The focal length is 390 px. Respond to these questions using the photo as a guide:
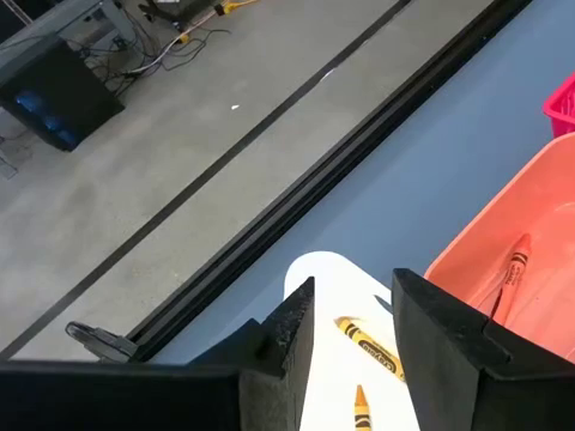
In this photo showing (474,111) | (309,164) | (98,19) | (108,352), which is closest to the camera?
(108,352)

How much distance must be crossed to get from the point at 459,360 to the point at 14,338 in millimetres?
1944

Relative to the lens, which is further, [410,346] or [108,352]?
[108,352]

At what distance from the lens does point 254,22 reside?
238.9 cm

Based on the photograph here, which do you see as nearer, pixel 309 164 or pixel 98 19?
pixel 309 164

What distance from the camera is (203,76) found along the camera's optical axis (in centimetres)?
224.4

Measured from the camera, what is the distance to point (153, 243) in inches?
63.05

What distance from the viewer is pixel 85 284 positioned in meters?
1.613

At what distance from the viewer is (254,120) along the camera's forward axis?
1829 millimetres

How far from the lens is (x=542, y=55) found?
33.4 centimetres

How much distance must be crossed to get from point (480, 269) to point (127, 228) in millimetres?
1694

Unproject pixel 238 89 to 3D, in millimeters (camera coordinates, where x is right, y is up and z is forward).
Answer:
(-248, 654, 2026)

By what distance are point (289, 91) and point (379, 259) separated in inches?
66.32

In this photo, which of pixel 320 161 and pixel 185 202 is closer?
pixel 320 161

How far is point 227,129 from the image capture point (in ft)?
6.114

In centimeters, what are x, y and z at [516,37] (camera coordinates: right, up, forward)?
(22.0, 17.1, 35.9)

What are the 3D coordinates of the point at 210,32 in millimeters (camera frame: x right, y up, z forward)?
(-493, 1174, 2522)

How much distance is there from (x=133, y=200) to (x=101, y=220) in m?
0.175

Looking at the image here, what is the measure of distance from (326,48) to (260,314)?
1.897 m

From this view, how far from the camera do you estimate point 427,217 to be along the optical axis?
0.290 meters

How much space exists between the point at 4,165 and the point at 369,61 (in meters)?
2.185

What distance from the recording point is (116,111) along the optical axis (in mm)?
2372

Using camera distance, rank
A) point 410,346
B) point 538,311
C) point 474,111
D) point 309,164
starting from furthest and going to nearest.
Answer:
1. point 309,164
2. point 474,111
3. point 538,311
4. point 410,346
